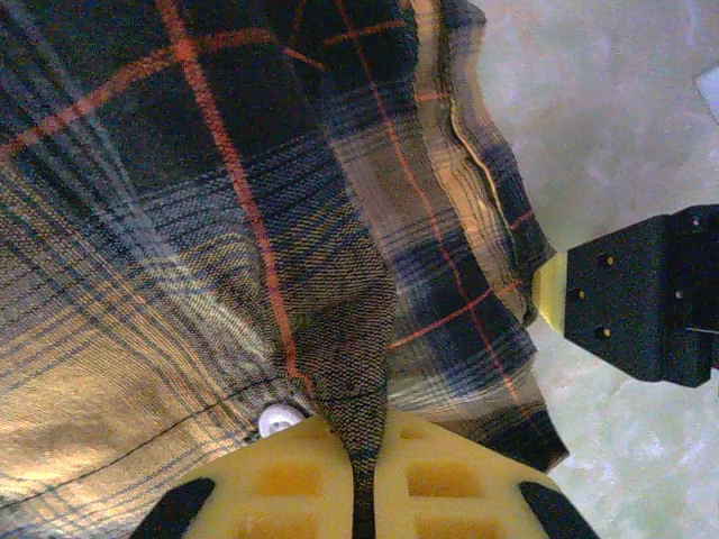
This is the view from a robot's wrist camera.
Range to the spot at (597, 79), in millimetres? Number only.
224
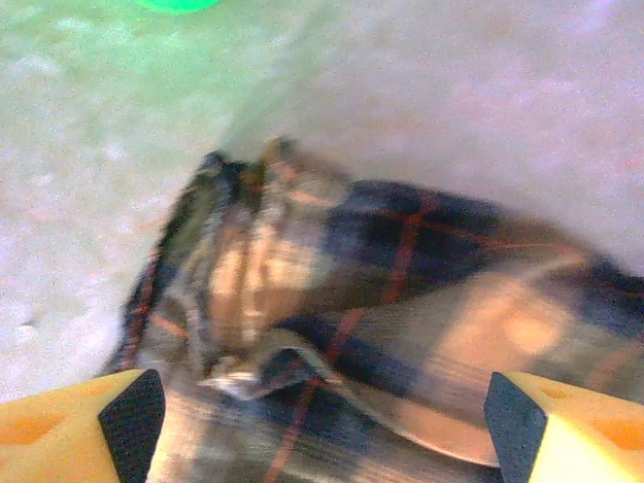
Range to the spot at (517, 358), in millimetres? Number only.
182
